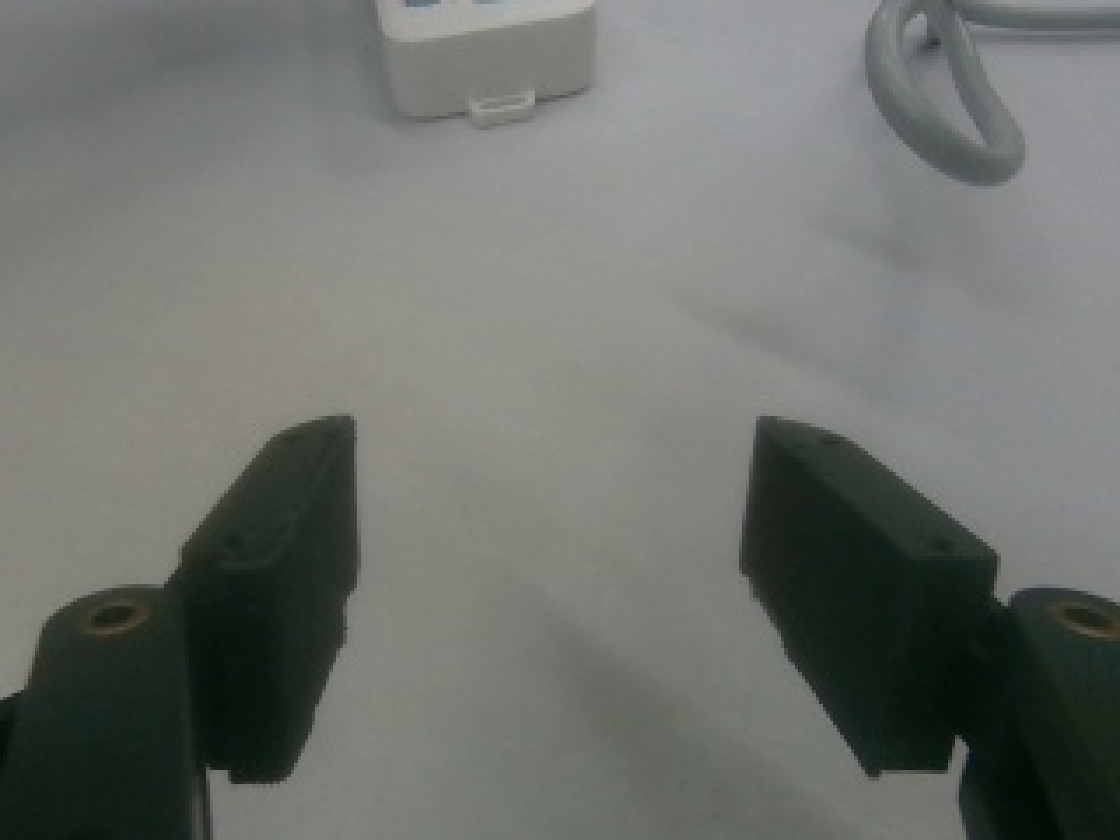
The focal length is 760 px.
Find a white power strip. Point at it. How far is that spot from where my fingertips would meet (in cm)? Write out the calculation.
Where the fingertips would meet: pixel (545, 464), depth ≈ 11.2 cm
White power strip: pixel (484, 57), depth ≈ 24.3 cm
Forward = object depth - fingertip depth = 24.3 - 11.2 = 13.1 cm
Right of the fingertips ≈ -0.9 cm
Down from the fingertips ≈ -12.2 cm
Straight-line distance = √(forward² + right² + down²) = √(13.1² + (-0.9)² + (-12.2)²) = 17.9 cm
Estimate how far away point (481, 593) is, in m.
0.154
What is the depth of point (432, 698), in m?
0.143
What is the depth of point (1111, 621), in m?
0.065
